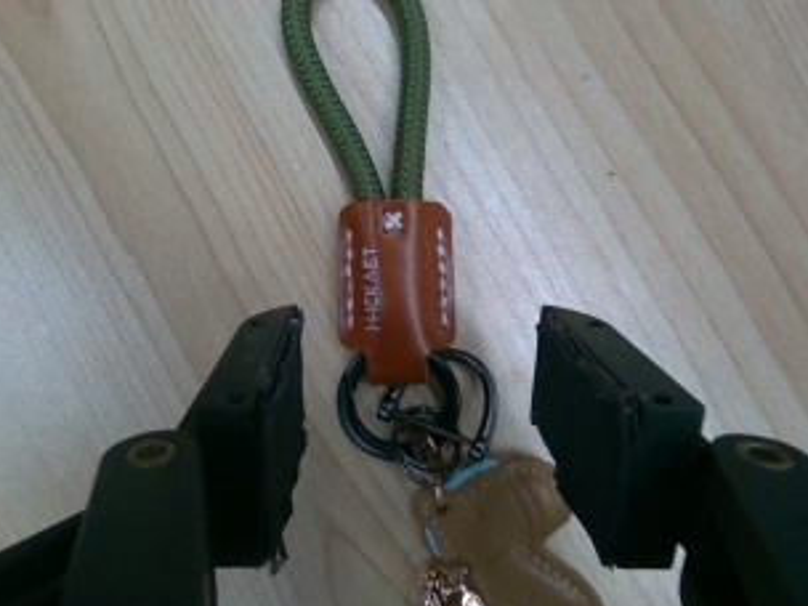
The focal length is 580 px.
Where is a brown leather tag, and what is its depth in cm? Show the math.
Pixel: (397, 253)
Edge pixels: (397, 200), (397, 384)
Size in the image = 384 - 200 = 184 px
True size ~ 3.9 cm
Distance = focal length * true size / size in the image = 580 * 3.9 / 184 = 12.3 cm
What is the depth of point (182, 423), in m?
0.073
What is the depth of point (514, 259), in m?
0.136
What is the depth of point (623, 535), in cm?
7.4
